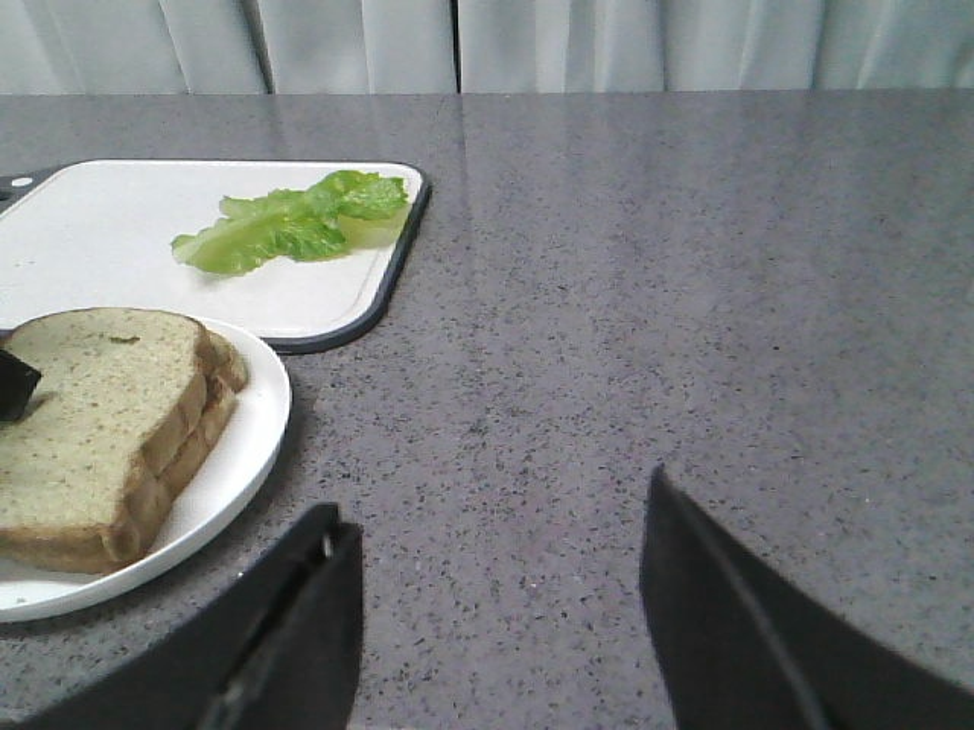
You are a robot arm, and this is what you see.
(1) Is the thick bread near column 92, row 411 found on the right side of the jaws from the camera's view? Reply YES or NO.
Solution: NO
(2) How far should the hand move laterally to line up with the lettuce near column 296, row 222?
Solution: left 12.7cm
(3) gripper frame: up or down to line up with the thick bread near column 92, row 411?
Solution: down
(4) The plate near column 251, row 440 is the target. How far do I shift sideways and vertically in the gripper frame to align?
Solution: left 11.0cm, down 8.9cm
